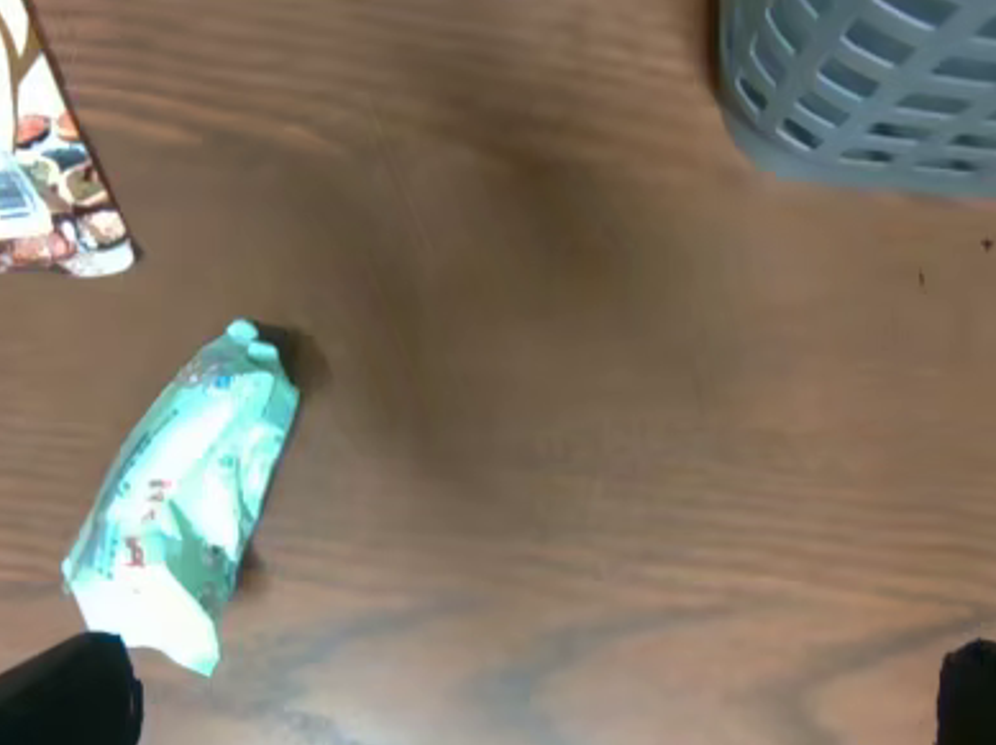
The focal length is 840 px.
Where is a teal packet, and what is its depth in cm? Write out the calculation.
Pixel: (185, 503)
Opposite edges: (113, 462), (262, 509)
Size in pixels = √((262 − 113)² + (509 − 462)²) = 156 px
Real size ≈ 5.3 cm
Depth = focal length × real size ÷ size in pixels = 840 × 5.3 ÷ 156 = 28.5 cm
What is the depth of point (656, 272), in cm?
36.0
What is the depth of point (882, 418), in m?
0.358
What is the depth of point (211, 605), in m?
0.276
